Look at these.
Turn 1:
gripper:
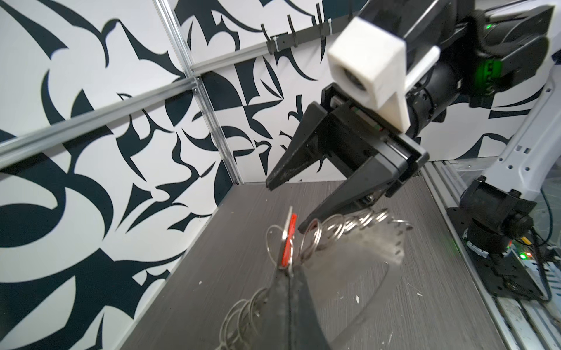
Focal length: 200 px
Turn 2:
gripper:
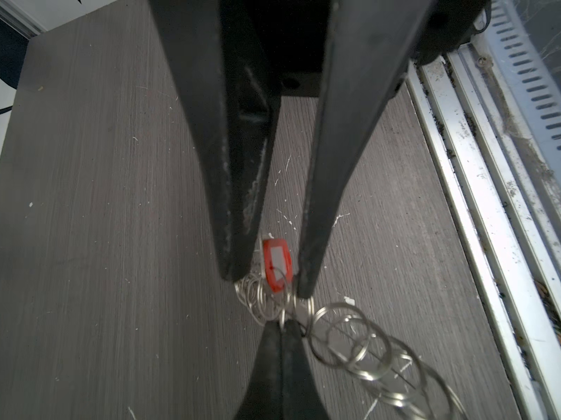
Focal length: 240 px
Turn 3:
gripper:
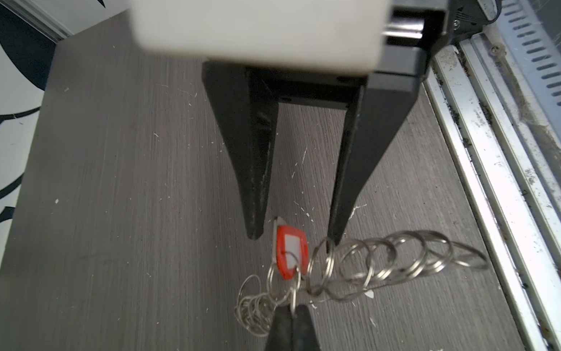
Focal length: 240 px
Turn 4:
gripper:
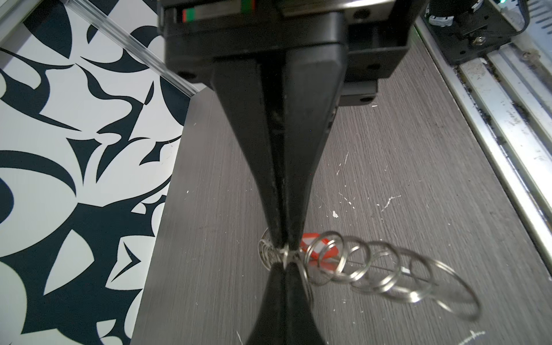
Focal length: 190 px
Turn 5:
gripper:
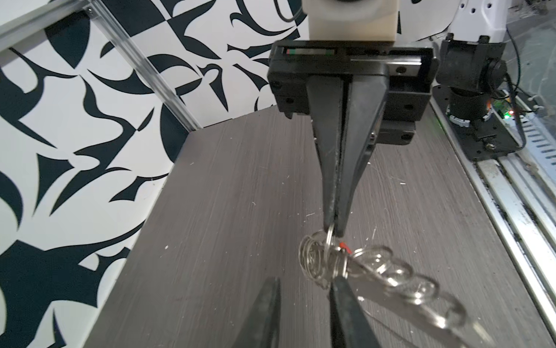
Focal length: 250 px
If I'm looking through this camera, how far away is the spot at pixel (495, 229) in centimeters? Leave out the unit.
31.3
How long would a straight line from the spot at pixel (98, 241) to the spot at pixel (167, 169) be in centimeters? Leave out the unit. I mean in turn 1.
23.1
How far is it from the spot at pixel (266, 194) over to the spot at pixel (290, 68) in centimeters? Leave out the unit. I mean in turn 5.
41.1
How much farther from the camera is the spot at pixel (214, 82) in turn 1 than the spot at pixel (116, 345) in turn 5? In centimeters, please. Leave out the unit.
22.5
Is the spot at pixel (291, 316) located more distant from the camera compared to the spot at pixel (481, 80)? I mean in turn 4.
Nope.
